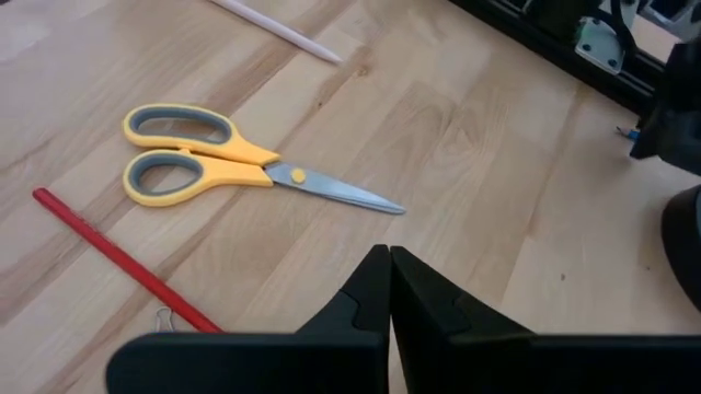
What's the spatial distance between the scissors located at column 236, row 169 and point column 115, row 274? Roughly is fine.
about 4 in
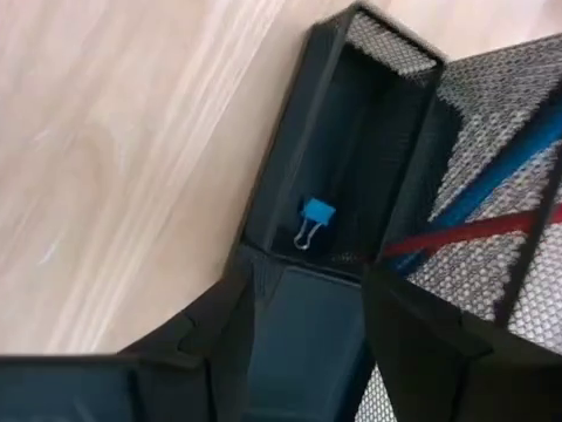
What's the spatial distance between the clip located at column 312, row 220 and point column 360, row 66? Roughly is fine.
about 3 in
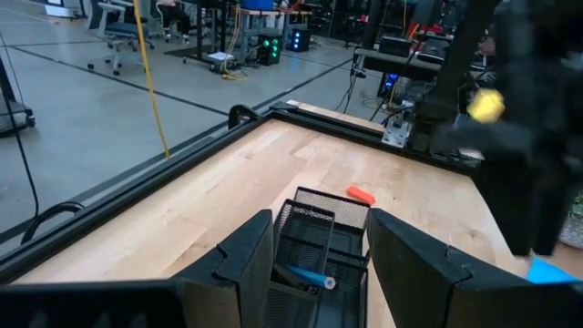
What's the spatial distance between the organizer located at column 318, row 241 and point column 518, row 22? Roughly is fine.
about 10 in
